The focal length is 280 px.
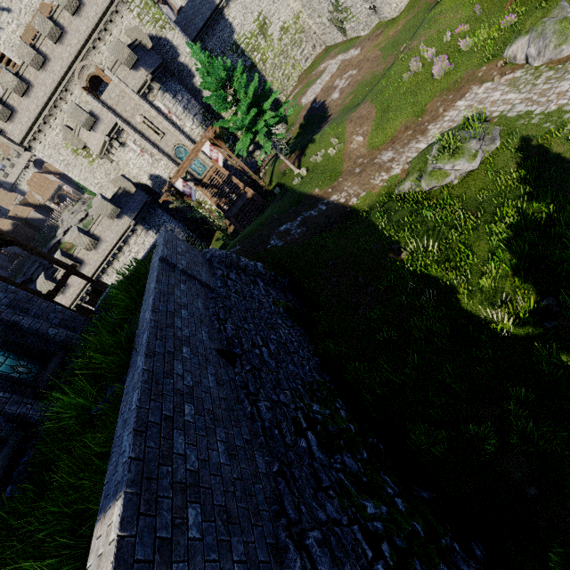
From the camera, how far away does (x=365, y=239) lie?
41.3 feet

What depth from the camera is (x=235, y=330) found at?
8.00 metres

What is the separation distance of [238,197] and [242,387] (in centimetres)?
2412

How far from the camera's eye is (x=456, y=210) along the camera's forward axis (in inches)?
447

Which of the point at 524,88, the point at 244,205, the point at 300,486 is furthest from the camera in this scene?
the point at 244,205

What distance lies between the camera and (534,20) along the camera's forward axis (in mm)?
12836

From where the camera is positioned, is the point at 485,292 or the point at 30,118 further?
the point at 30,118

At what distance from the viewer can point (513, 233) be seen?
873 cm

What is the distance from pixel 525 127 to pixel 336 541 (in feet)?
49.7

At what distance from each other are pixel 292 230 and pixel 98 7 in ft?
99.8

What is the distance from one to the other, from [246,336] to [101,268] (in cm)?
2833

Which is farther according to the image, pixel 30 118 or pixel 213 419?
pixel 30 118

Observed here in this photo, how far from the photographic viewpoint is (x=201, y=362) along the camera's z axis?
5.77 meters

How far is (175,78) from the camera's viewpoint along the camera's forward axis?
31.2 meters

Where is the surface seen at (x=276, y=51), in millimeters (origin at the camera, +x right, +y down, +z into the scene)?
(-1181, -32633, 39781)

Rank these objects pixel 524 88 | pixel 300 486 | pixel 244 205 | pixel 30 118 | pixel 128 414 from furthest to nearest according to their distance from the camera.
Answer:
1. pixel 30 118
2. pixel 244 205
3. pixel 524 88
4. pixel 300 486
5. pixel 128 414

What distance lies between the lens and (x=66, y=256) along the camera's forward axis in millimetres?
27906

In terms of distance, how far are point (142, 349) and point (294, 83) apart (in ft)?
156

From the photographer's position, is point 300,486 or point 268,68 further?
point 268,68

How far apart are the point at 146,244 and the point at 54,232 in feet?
153

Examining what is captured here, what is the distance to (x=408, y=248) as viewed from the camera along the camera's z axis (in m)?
10.8

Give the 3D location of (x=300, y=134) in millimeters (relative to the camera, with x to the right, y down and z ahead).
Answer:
(1690, -16274, 30906)

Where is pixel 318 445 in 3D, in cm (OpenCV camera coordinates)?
(67, 325, 576)
